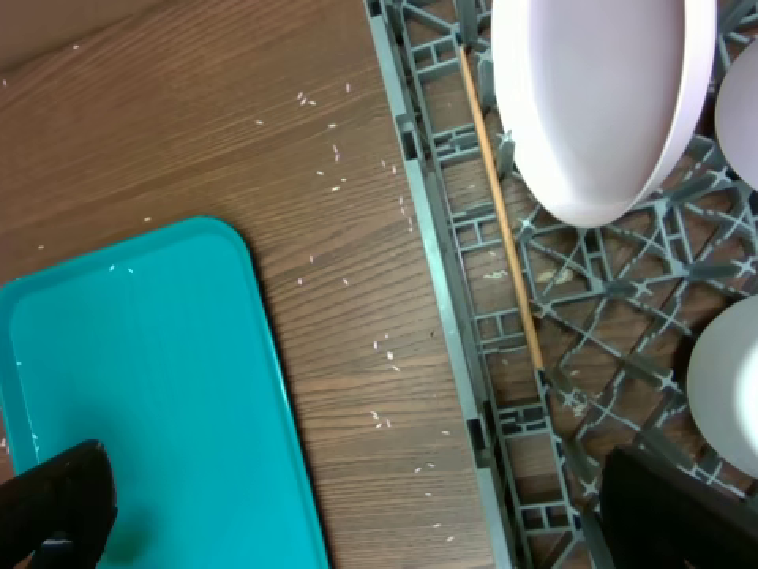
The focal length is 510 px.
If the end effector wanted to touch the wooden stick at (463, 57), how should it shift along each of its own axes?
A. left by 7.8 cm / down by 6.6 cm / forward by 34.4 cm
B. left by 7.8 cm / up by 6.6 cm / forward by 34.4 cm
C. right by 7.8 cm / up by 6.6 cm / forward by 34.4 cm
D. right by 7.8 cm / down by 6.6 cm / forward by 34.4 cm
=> C. right by 7.8 cm / up by 6.6 cm / forward by 34.4 cm
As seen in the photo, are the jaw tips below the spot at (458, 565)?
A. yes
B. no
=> B. no
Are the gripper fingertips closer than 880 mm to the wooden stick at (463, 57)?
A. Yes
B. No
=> A. Yes
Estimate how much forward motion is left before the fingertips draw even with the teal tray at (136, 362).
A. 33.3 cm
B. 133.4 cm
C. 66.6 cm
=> A. 33.3 cm
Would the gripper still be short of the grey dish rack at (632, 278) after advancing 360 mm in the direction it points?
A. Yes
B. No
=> B. No
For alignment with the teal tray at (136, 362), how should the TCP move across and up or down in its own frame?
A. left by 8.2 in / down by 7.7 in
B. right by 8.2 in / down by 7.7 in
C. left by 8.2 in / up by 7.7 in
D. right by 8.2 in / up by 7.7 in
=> A. left by 8.2 in / down by 7.7 in
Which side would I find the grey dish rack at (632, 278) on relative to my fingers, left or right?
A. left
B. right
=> B. right
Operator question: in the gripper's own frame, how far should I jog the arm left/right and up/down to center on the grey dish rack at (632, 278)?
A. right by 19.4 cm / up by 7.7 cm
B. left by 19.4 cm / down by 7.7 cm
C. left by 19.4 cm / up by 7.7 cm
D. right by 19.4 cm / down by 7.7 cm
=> D. right by 19.4 cm / down by 7.7 cm
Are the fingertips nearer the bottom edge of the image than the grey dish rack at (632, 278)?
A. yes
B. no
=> A. yes
